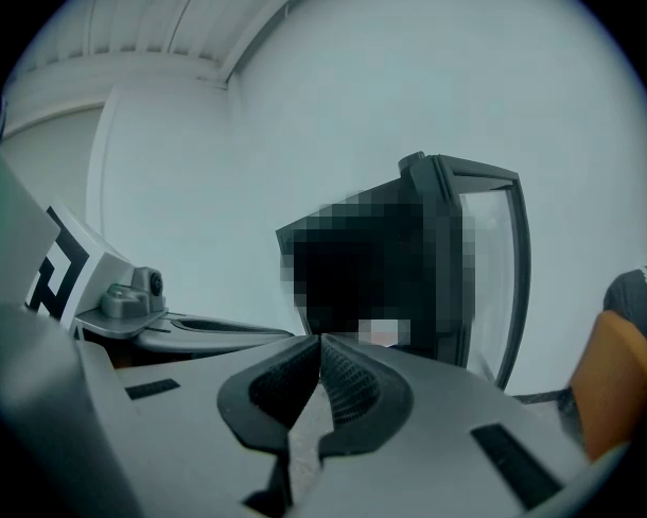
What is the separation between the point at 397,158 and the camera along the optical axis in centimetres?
49.8

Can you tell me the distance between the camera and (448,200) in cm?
15.1

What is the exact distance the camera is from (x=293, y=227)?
1.325 ft

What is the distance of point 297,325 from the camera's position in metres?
1.05

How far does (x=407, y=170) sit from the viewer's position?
0.583 ft

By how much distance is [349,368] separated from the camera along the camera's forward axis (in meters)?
0.08

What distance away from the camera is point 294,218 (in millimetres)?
860

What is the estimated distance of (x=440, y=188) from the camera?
15.2 centimetres
